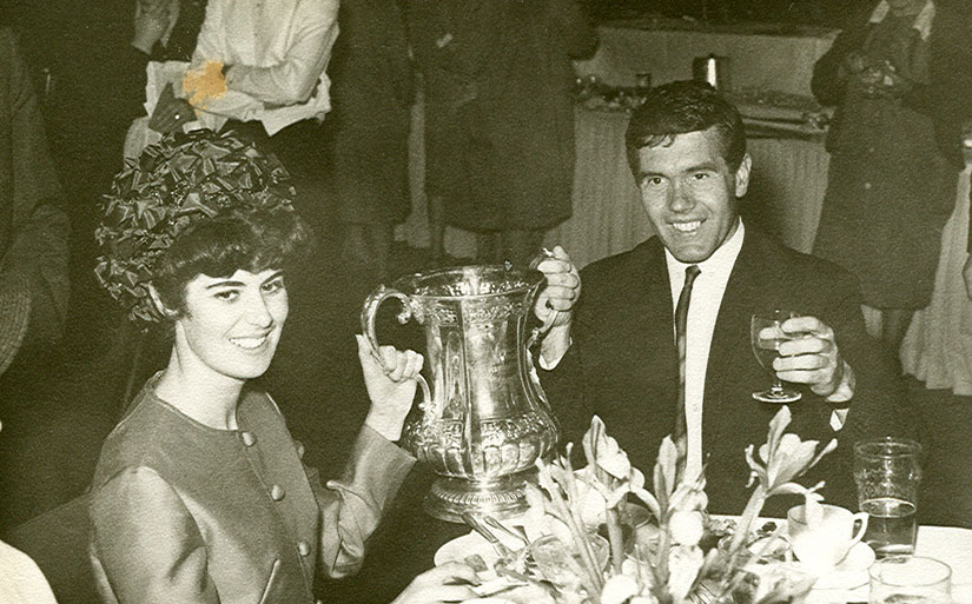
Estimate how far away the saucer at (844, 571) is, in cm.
112.9
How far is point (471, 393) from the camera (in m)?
1.311
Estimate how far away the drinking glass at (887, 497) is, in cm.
125.0
